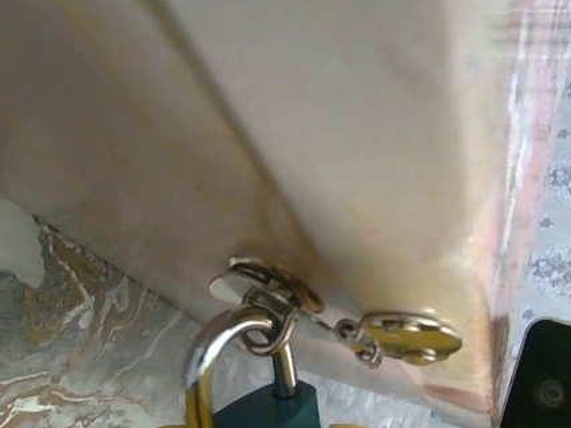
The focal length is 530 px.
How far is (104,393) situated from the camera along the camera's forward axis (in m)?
0.127

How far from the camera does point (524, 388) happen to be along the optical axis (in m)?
0.156

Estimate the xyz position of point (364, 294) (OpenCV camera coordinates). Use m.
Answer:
(0.013, 0.013, 0.085)

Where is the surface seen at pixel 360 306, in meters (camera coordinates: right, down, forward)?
(0.013, 0.016, 0.091)

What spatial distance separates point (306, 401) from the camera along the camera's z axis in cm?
8.5

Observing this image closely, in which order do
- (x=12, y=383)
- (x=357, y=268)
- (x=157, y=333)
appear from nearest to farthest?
(x=357, y=268) < (x=12, y=383) < (x=157, y=333)

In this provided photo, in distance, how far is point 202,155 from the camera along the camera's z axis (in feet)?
0.209

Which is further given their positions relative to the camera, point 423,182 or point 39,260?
point 39,260

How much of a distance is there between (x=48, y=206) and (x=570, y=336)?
0.141m

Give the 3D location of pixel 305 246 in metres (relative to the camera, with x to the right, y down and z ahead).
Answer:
(0.003, 0.005, 0.076)

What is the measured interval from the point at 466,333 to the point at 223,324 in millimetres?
41

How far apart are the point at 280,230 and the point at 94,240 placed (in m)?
0.051

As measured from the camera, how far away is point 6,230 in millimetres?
98

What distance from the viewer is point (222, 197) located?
2.82 inches

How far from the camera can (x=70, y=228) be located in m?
0.104

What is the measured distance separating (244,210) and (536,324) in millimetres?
122

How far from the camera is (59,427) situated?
0.377ft

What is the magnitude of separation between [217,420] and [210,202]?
0.118 ft

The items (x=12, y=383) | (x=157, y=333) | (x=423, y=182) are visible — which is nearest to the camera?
(x=423, y=182)

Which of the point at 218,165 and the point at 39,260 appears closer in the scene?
the point at 218,165

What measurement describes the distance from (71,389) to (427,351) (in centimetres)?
8.1

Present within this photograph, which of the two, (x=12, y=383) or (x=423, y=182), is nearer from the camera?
(x=423, y=182)

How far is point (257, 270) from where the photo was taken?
89 millimetres
